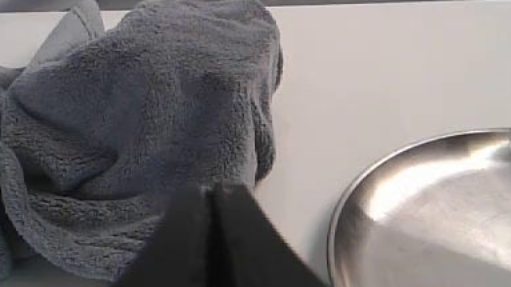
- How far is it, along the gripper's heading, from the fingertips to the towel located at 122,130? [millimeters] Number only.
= 240
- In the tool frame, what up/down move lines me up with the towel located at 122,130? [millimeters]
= 83 down
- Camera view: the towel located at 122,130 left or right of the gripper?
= left
